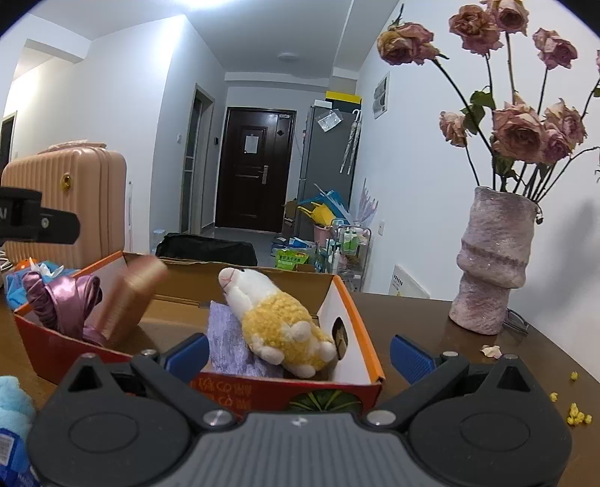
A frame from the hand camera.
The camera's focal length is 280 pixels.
Which sits in front relative to the camera, pixel (x=162, y=66) or pixel (x=221, y=296)? Pixel (x=221, y=296).
I'd like the distance from the camera to pixel (x=423, y=215). Roughly is fine. Don't use digits. One hundred seventeen centimetres.
Estimate how far pixel (x=423, y=215) lies from pixel (x=269, y=287) in the physical scene. Roughly is fine. Don't use digits. One hundred twelve centimetres.
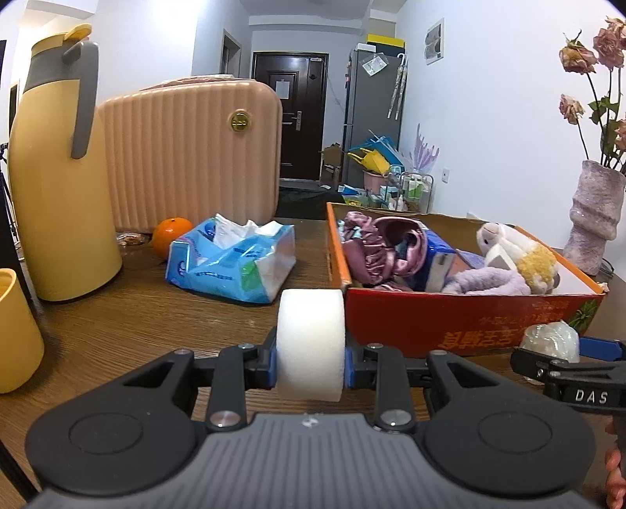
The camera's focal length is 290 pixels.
Which sits in front relative to the camera, pixel (x=181, y=366) or pixel (x=273, y=84)? Pixel (x=181, y=366).
I'd like the distance from the camera to pixel (x=109, y=175). Roughly is fine. Don't use digits. Thirty-seven centimetres.
Estimate how far pixel (x=151, y=105) lies from pixel (x=454, y=195) in the physical scene. Roughly is fine. Don't use digits. One hundred sixty-eight centimetres.
